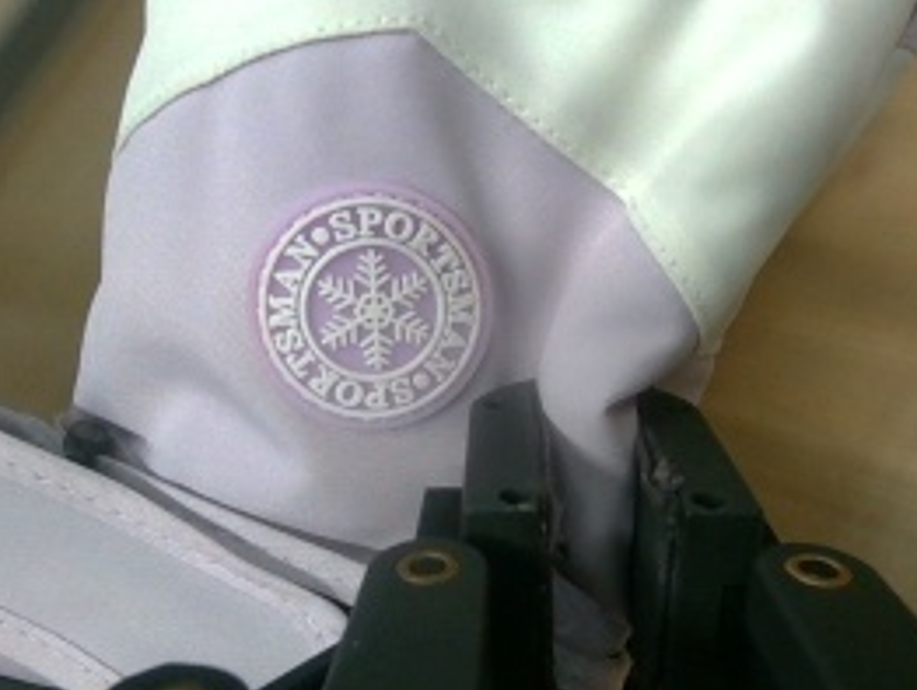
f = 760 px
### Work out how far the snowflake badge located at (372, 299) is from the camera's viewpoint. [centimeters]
Around 9.1 cm

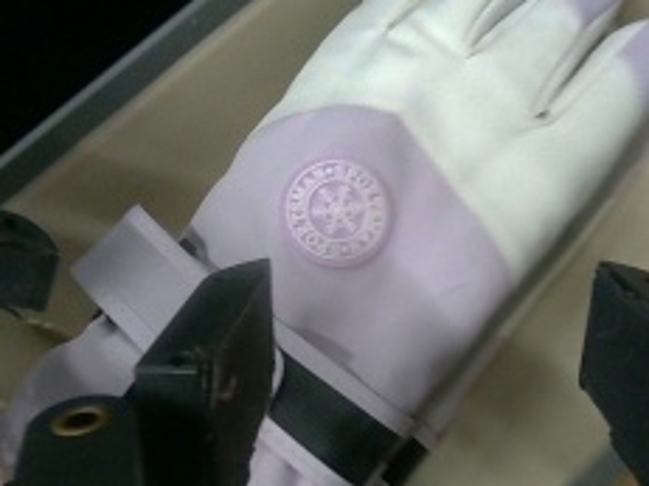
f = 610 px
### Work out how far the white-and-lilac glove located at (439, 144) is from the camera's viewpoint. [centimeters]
Around 17.2 cm

